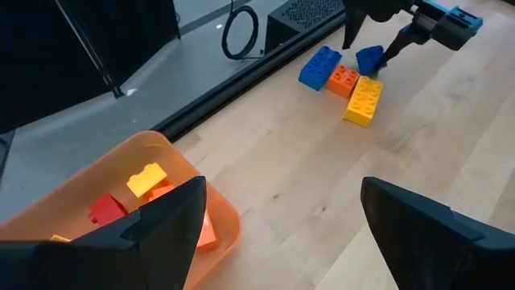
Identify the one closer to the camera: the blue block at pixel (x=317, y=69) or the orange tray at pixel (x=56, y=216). The orange tray.
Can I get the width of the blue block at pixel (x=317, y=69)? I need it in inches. 1.3 inches.
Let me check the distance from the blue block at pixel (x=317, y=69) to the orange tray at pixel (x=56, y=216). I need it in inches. 12.5 inches.
